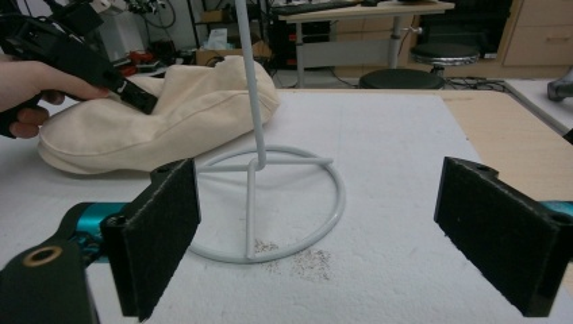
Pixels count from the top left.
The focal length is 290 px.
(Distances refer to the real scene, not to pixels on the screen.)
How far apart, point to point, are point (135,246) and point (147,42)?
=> About 345.3 centimetres.
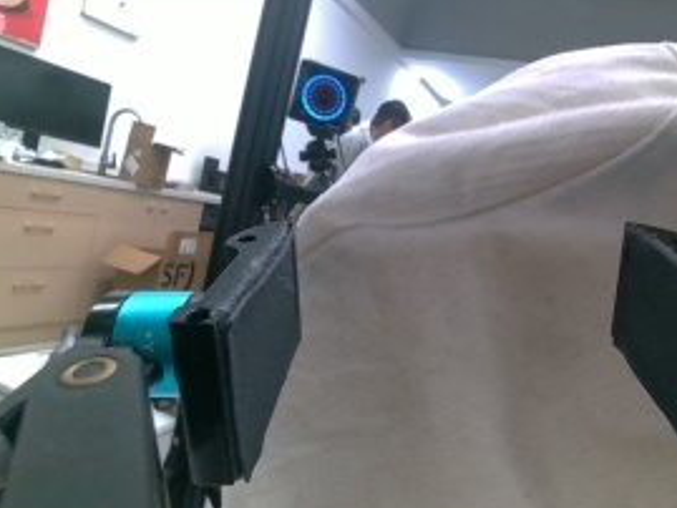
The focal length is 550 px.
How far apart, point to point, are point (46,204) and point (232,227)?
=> About 173.1 centimetres.
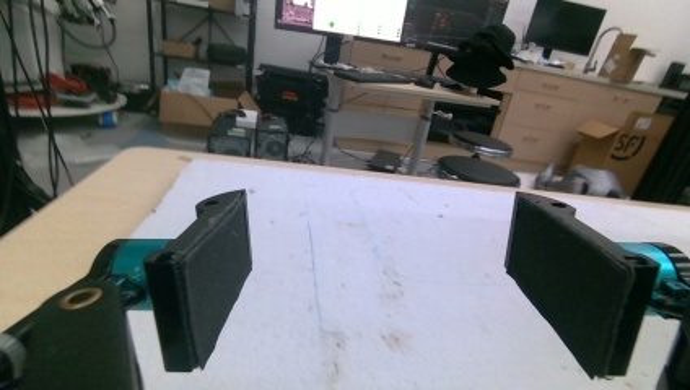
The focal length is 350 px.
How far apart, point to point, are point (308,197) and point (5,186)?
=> About 98.5 centimetres.
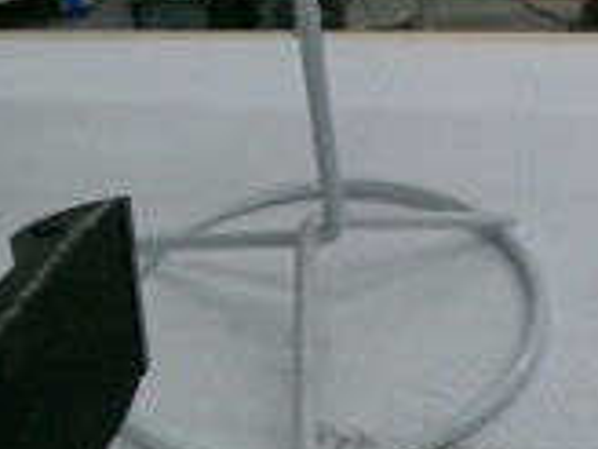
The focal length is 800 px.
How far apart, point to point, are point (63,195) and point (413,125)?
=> About 14.8 centimetres.
